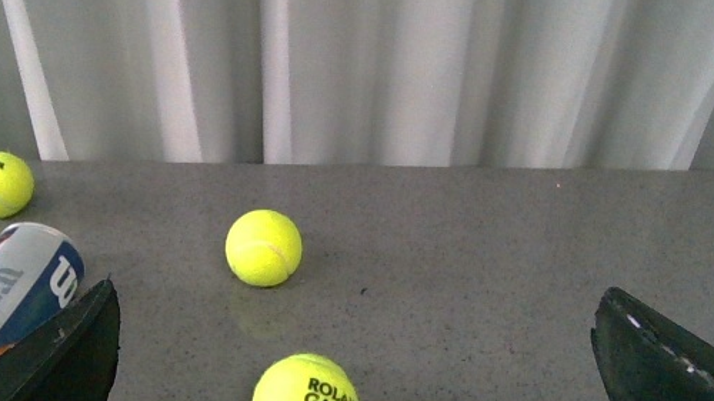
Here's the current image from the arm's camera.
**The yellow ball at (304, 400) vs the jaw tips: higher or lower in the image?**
lower

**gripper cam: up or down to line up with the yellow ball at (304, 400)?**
down

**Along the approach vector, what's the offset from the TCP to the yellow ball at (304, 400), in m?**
0.146

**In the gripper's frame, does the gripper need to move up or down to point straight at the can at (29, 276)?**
down

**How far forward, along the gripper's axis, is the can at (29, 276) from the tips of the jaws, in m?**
0.250

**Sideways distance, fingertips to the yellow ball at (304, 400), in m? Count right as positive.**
-0.006

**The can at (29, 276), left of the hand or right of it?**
left

